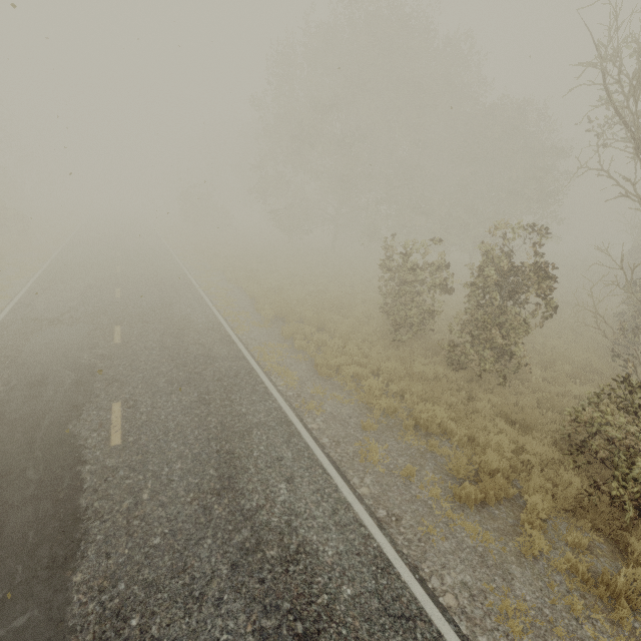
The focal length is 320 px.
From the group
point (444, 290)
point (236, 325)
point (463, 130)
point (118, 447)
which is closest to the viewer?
point (118, 447)

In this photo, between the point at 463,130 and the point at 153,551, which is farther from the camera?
the point at 463,130

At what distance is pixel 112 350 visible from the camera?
9805 millimetres

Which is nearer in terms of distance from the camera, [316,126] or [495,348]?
[495,348]

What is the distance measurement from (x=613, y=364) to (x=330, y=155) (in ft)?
69.9

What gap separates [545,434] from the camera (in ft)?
26.6

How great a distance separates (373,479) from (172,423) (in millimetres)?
4443

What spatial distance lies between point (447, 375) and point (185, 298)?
38.6ft

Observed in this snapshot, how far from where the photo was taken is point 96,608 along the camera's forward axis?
389 cm

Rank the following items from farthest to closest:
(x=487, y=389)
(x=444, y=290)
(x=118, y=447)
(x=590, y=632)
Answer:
(x=444, y=290)
(x=487, y=389)
(x=118, y=447)
(x=590, y=632)

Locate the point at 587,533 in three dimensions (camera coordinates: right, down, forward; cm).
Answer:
(483, 385, 580)

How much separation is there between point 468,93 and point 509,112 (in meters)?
3.69

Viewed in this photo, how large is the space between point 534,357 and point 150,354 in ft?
45.8

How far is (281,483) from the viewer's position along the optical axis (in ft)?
19.3

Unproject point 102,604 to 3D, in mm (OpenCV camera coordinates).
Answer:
(-2671, 3481, 3930)

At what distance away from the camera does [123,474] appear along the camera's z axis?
5.70 metres

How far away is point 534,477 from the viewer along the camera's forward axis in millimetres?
6211

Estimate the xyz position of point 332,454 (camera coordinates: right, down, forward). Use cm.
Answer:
(25, 289, 692)

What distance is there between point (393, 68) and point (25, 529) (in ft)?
97.8

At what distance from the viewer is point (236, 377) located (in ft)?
30.0
